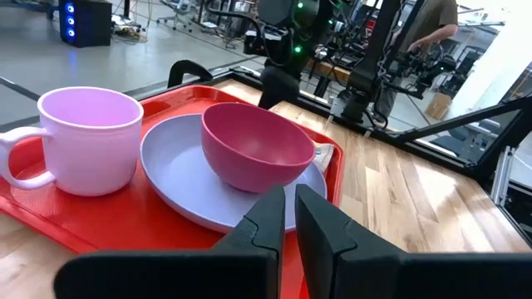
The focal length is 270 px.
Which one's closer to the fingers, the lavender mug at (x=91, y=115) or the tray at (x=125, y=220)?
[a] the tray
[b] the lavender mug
[a] the tray
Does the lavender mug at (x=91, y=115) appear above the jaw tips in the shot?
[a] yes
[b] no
[a] yes
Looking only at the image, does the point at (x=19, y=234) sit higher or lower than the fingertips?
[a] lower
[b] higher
[a] lower
